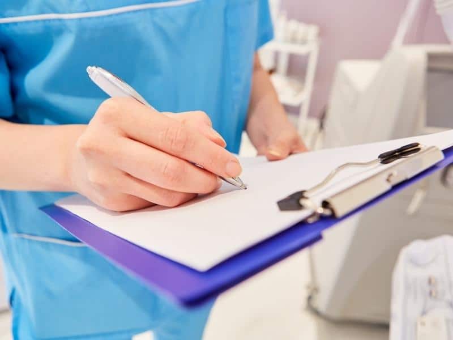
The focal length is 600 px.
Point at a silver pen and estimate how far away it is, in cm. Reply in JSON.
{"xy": [128, 91], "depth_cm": 39.5}
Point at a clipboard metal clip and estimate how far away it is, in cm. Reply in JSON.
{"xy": [366, 186], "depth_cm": 36.5}
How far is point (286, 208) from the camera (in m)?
0.362
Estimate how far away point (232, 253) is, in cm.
32.1
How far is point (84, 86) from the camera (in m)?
0.484
